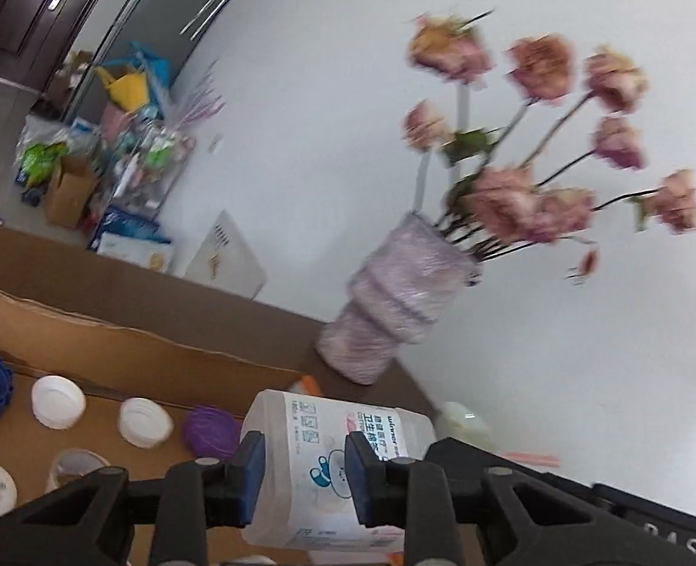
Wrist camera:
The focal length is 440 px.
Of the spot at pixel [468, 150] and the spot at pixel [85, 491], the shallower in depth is the spot at pixel [85, 491].
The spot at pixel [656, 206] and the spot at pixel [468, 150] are 10 in apart.
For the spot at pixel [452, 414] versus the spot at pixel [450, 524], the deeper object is the spot at pixel [452, 414].
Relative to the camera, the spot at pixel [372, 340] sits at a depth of 24 in.
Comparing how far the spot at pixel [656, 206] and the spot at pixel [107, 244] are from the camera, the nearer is the spot at pixel [656, 206].
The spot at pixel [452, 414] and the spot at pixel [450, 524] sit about 22 in from each other.
